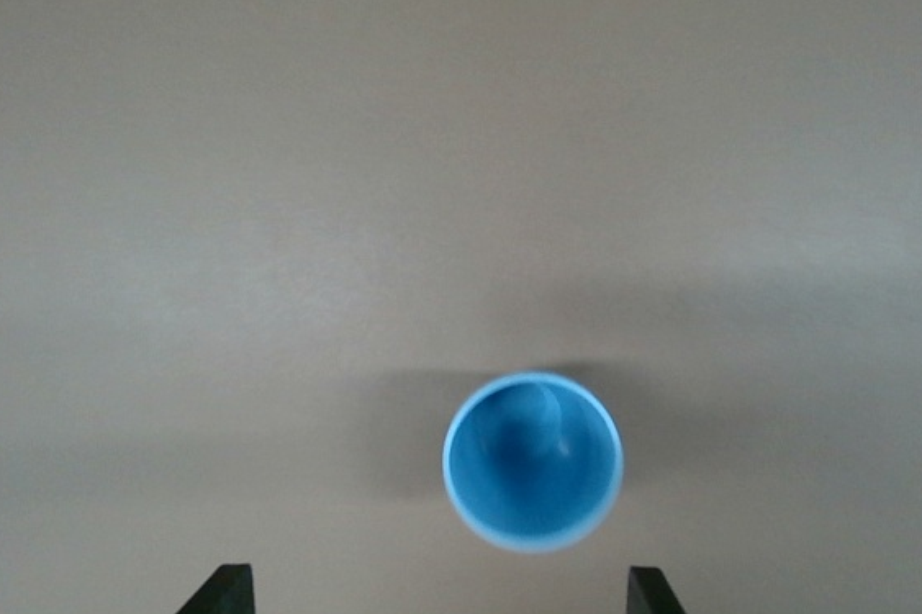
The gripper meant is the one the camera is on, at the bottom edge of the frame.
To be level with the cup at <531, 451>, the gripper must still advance 9.0 inches.
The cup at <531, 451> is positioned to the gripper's right.
